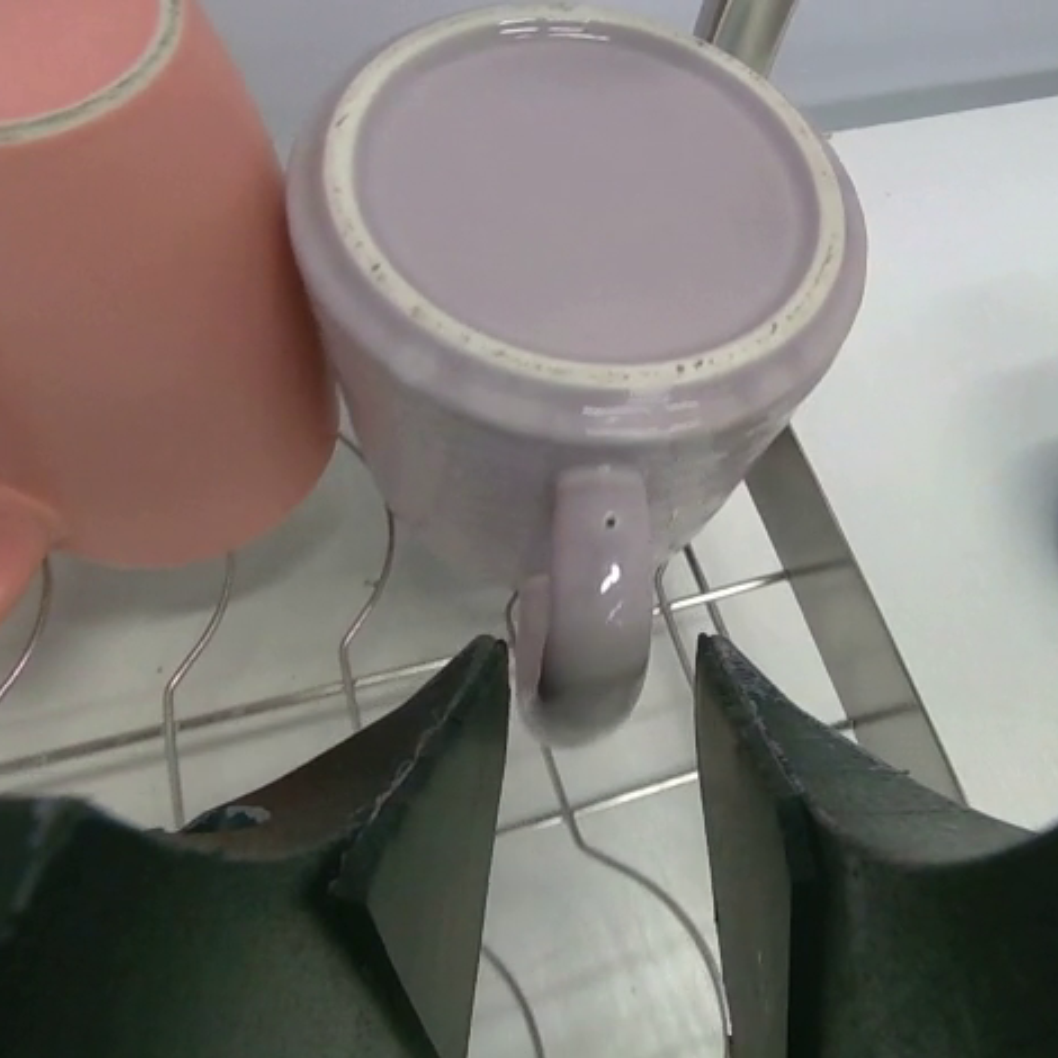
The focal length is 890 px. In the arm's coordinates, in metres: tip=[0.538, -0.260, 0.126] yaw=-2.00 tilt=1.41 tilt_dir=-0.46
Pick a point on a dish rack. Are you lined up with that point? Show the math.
Dish rack: at (602, 989)
Going straight down, the gripper lands at: (607, 656)
Error right in the picture ≈ 0.017 m
Error up in the picture ≈ -0.045 m
Picture right, in the arm's axes = (cos(yaw), sin(yaw)) = (cos(-2.00), sin(-2.00)) = (-0.416, -0.909)
Picture up, in the arm's axes = (-sin(yaw), cos(yaw)) = (0.909, -0.416)
Move = error right · picture right + error up · picture up = 0.017 · (-0.416, -0.909) + (-0.045) · (0.909, -0.416) = (-0.048, 0.003) m
Goal = tip + move = (0.538, -0.260) + (-0.048, 0.003) = (0.490, -0.257) m
Distance to move = √((-0.048)² + 0.003²) = 0.048 m
Lined up (within 0.02 m)? 0.048 ≥ 0.02, so no
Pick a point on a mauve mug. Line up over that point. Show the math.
Mauve mug: at (584, 246)
Going straight down, the gripper lands at: (607, 656)
Error right in the picture ≈ -0.010 m
Error up in the picture ≈ 0.060 m
Picture right, in the arm's axes = (cos(yaw), sin(yaw)) = (cos(-2.00), sin(-2.00)) = (-0.416, -0.909)
Picture up, in the arm's axes = (-sin(yaw), cos(yaw)) = (0.909, -0.416)
Move = error right · picture right + error up · picture up = -0.010 · (-0.416, -0.909) + 0.060 · (0.909, -0.416) = (0.059, -0.016) m
Goal = tip + move = (0.538, -0.260) + (0.059, -0.016) = (0.597, -0.276) m
Distance to move = √(0.059² + (-0.016)²) = 0.061 m
Lined up before the move (within 0.02 m)? 0.061 ≥ 0.02, so no
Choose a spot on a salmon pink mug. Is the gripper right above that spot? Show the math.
Salmon pink mug: at (102, 350)
Going straight down, the gripper lands at: (607, 656)
Error right in the picture ≈ -0.086 m
Error up in the picture ≈ 0.039 m
Picture right, in the arm's axes = (cos(yaw), sin(yaw)) = (cos(-2.00), sin(-2.00)) = (-0.416, -0.909)
Picture up, in the arm's axes = (-sin(yaw), cos(yaw)) = (0.909, -0.416)
Move = error right · picture right + error up · picture up = -0.086 · (-0.416, -0.909) + 0.039 · (0.909, -0.416) = (0.071, 0.062) m
Goal = tip + move = (0.538, -0.260) + (0.071, 0.062) = (0.609, -0.198) m
Distance to move = √(0.071² + 0.062²) = 0.094 m
Lined up (within 0.02 m)? 0.094 ≥ 0.02, so no
